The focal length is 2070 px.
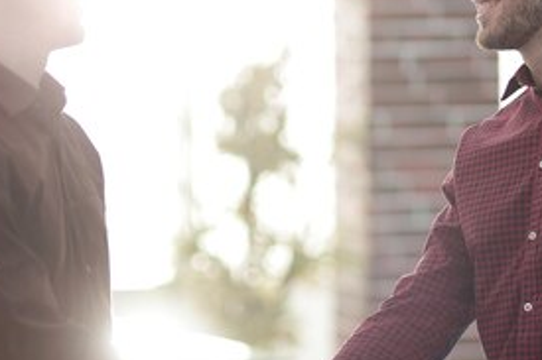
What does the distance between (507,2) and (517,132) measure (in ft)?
0.62

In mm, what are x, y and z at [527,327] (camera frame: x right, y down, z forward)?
(341, 197, 2768)

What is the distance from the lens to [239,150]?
7.94m

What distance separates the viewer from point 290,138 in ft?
26.7

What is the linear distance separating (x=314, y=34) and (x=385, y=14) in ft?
4.38

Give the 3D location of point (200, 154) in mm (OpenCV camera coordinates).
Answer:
(-284, -103, 8293)

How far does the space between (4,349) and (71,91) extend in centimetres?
662

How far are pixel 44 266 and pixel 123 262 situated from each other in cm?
655

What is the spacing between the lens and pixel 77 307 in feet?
8.25

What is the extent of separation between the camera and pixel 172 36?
900cm

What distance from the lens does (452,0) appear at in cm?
771

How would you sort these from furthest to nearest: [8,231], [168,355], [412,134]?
[412,134], [168,355], [8,231]

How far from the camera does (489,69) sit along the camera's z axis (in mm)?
7734

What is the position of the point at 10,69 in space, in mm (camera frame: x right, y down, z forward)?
(-319, -135, 2537)

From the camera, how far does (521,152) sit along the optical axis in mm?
2866

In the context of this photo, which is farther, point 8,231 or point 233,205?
point 233,205

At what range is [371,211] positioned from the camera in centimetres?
774

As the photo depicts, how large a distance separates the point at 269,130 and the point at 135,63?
4.09 feet

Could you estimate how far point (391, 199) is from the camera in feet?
25.4

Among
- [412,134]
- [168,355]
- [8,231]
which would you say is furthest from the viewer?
[412,134]

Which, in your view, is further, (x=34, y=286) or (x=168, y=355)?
(x=168, y=355)

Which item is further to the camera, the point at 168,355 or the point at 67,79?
the point at 67,79

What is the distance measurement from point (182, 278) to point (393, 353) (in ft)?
16.4
